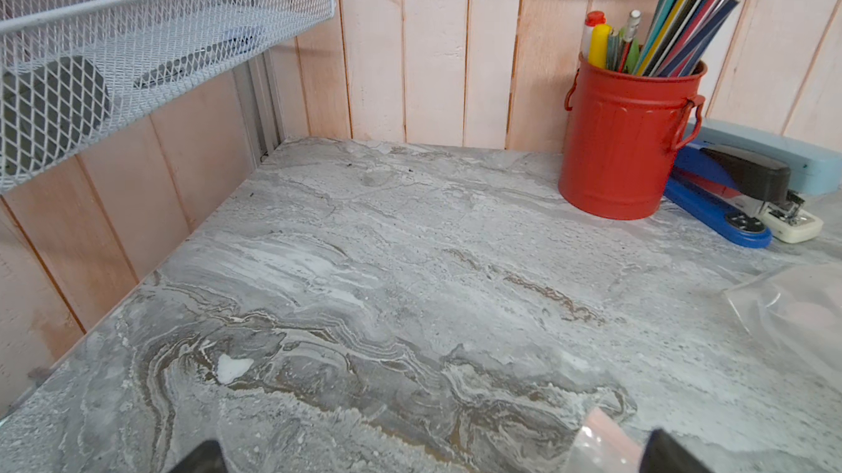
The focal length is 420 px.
Query: For alignment with the red pencil cup @ x=622, y=143, is a left correction of the hand required? Write 1 for yes and 0 for no.
Result: 0
Query: 60 cm forward along the gripper axis — would that still leave it short of the red pencil cup @ x=622, y=143? Write 1 for yes and 0 for no.
Result: 0
